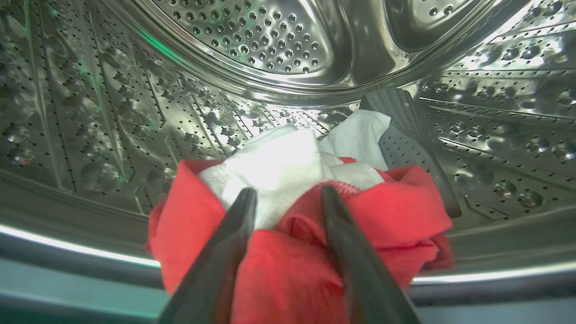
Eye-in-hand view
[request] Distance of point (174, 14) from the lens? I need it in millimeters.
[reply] 265 millimetres
